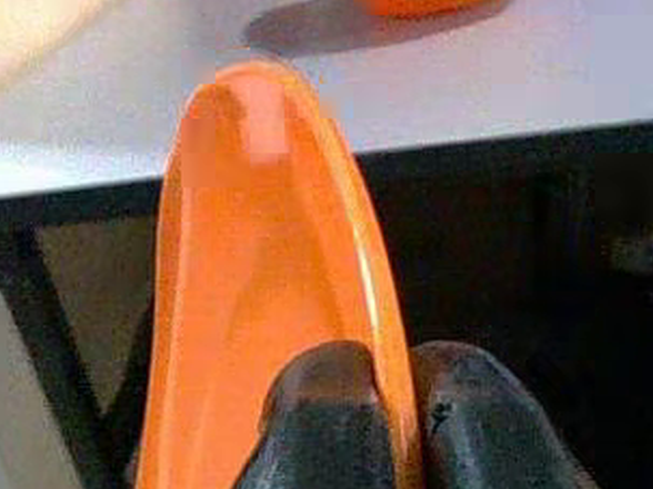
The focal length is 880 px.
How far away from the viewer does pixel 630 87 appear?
1.351ft

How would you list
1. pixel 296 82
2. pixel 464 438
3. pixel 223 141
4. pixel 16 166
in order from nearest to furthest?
pixel 464 438 → pixel 296 82 → pixel 223 141 → pixel 16 166

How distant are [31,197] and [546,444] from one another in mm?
397

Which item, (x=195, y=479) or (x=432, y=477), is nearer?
(x=432, y=477)

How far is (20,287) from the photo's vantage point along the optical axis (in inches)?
19.15

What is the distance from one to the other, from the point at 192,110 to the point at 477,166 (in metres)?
0.22

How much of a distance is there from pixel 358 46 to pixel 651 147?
226 mm

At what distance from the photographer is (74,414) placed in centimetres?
51.1

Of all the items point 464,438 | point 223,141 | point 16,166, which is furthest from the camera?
point 16,166

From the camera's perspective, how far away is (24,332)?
1.638ft

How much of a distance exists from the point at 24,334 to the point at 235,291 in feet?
1.13

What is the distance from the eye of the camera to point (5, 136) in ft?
1.70

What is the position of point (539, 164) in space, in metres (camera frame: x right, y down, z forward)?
(0.095, -0.035, 0.391)

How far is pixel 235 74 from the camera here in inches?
7.03

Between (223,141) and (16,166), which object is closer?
(223,141)

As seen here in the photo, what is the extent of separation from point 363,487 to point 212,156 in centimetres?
14.3

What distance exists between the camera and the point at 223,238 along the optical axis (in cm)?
20.0

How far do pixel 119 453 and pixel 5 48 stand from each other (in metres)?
0.32

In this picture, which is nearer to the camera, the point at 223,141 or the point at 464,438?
the point at 464,438

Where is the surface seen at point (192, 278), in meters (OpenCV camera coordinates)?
(-0.033, 0.009, 0.212)

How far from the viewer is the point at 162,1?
2.730ft

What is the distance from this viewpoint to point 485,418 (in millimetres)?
75

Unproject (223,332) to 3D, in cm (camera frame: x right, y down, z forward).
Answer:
(-2.4, 2.1, 20.2)
